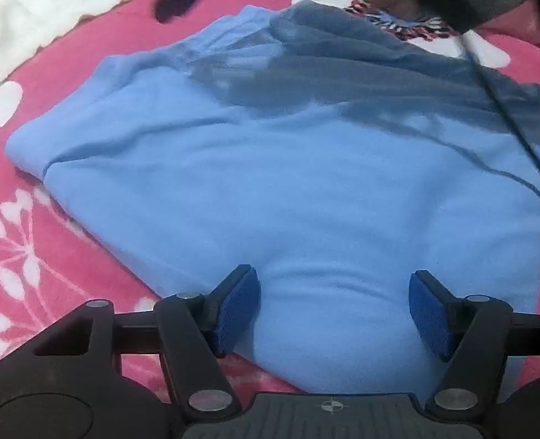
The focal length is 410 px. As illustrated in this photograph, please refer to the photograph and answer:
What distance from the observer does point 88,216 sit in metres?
0.17

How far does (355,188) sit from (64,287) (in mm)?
137

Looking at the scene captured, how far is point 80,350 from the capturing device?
0.285ft

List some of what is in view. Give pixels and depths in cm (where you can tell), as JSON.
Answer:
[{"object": "light blue garment", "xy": [305, 179], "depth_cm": 18.7}, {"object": "pink flowered quilt", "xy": [0, 262], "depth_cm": 16.9}, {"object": "black cable", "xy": [524, 142]}]

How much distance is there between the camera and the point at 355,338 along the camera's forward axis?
13.9 centimetres

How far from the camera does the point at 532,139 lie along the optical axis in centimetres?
20.6

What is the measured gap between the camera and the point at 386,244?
0.16m

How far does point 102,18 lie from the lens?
0.38 metres

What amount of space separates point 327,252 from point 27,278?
0.439 ft

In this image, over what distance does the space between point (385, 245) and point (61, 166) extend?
160 millimetres

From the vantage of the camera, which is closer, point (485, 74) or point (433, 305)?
point (433, 305)

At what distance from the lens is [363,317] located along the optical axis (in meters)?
0.14

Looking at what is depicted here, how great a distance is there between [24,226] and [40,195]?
22 mm

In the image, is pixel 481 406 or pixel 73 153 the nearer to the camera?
pixel 481 406

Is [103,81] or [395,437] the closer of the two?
[395,437]

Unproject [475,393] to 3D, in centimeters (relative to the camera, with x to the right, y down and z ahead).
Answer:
(3.3, 3.1, 6.0)

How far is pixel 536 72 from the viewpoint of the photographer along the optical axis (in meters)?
0.28

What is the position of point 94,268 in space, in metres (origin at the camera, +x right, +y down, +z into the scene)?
(-0.076, 0.022, 0.167)
